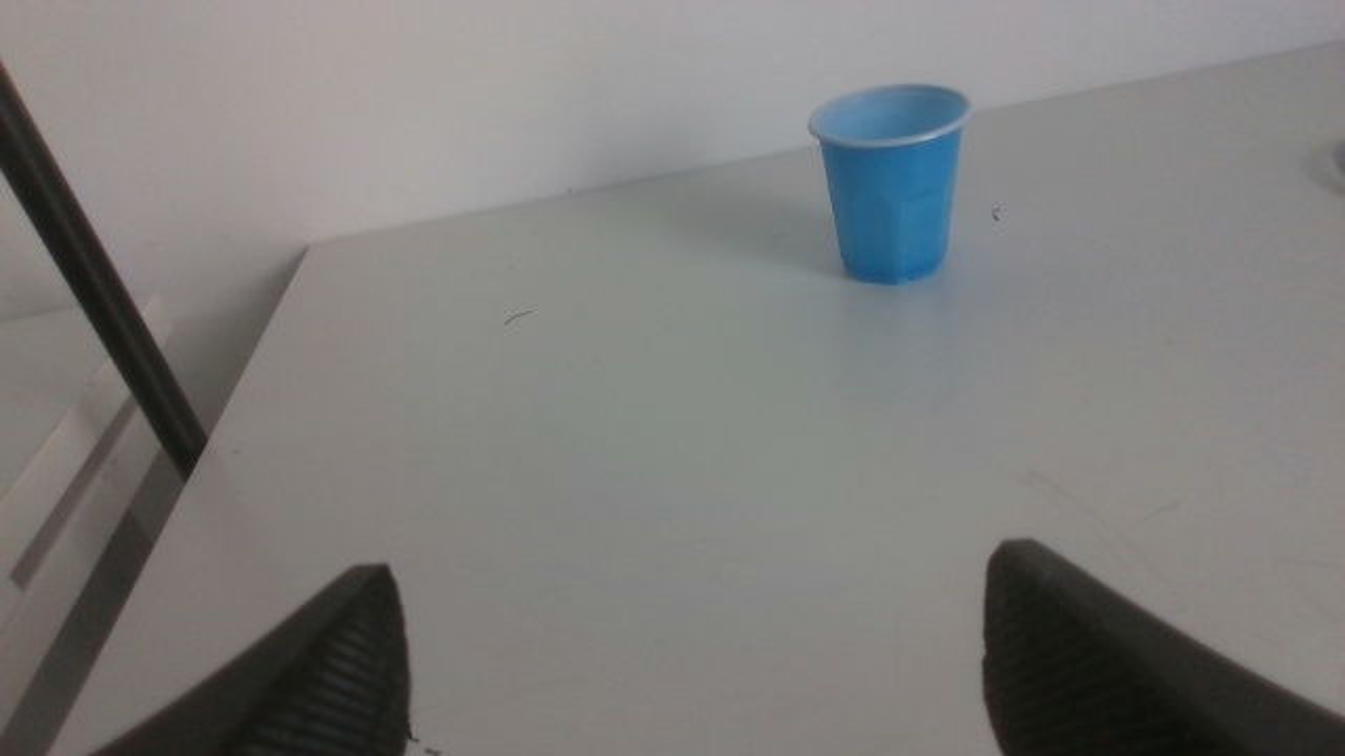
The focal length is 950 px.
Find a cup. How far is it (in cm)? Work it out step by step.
Position in the image: (904, 219)
Endpoints: (890, 87), (890, 282)
Apparent span = 282 − 87 = 195 px
Actual span ≈ 9.4 cm
Depth = focal length × actual span ÷ apparent span = 950 × 9.4 ÷ 195 = 45.8 cm
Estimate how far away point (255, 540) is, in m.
0.383
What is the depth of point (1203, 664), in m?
0.085
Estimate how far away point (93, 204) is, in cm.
60.3
